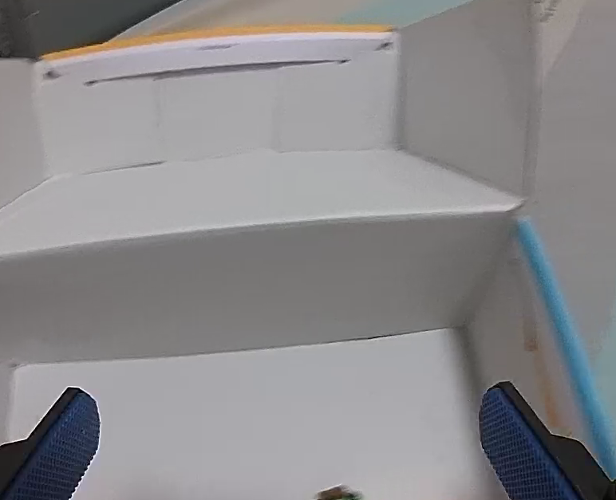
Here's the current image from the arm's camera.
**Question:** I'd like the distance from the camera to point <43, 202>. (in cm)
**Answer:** Close to 31.1 cm.

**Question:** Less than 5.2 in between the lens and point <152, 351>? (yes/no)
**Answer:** no

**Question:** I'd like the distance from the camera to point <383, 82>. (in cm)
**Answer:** That's 43.4 cm.

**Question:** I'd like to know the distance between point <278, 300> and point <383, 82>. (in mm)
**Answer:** Looks like 257 mm.

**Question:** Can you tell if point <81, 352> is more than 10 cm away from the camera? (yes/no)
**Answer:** yes

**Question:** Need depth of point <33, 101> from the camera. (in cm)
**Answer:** Its depth is about 38.8 cm.

